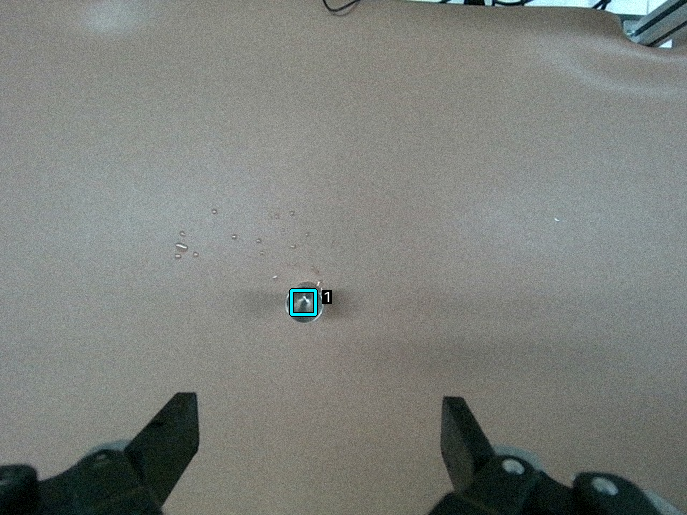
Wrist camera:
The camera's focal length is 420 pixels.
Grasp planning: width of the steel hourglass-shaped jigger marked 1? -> Around 4.9 cm, I'd say.
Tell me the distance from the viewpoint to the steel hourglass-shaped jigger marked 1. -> It's about 53.4 cm away.
